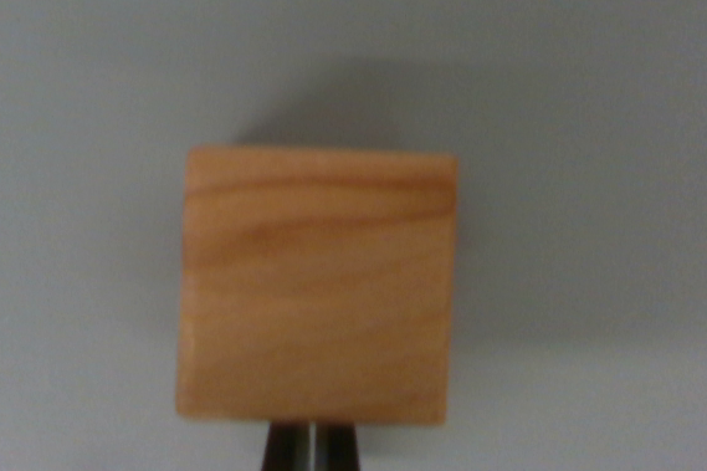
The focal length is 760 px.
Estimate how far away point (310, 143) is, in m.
0.164
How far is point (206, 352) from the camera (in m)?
0.122
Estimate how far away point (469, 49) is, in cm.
16.5
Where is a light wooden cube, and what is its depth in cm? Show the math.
Location: (318, 250)
Edges: (311, 420), (322, 149)
Span in pixels = sqrt((322 - 311)^2 + (420 - 149)^2) = 271 px
True span ≈ 4.4 cm
Depth = focal length * true span / span in pixels = 760 * 4.4 / 271 = 12.3 cm
